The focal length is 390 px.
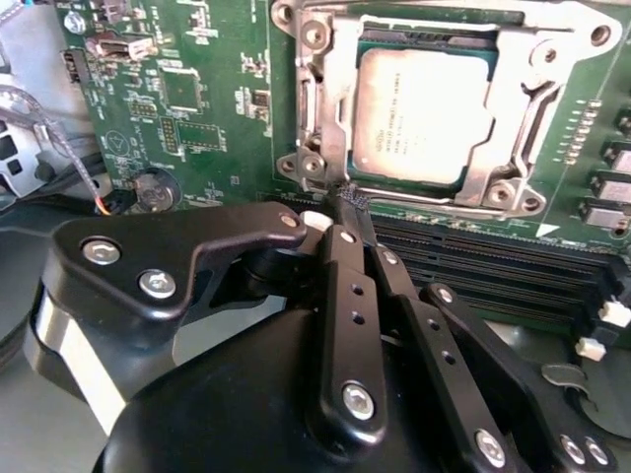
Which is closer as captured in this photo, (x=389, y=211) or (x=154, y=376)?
(x=154, y=376)

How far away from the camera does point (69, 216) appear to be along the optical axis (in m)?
0.24

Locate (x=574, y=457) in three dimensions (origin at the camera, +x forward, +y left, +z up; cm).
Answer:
(7.6, -5.1, -4.4)

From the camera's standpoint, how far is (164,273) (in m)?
0.07

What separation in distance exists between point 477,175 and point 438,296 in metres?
0.05

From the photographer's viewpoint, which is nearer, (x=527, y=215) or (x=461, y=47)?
(x=461, y=47)

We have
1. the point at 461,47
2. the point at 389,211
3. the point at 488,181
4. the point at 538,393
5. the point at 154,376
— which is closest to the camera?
the point at 154,376

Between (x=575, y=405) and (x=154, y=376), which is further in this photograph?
(x=575, y=405)

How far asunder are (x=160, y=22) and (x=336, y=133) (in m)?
0.08

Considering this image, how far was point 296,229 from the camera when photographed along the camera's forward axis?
0.11 metres

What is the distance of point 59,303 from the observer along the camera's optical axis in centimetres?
7.0

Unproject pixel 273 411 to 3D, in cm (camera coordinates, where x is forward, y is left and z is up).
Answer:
(6.3, 0.7, -2.9)

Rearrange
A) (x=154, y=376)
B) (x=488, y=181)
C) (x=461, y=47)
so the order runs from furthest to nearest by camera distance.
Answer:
(x=488, y=181) > (x=461, y=47) > (x=154, y=376)

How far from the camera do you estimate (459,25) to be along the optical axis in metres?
0.11

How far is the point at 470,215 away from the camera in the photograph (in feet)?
0.49

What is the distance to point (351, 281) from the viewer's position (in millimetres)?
95

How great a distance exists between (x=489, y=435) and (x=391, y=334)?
0.03 meters

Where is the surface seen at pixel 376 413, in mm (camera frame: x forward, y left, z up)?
(62, -10, -29)

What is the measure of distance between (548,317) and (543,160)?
0.243 ft

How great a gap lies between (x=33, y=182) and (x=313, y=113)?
0.18 meters

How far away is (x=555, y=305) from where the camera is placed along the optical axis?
0.16 meters

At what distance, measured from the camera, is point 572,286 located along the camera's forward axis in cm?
15.3
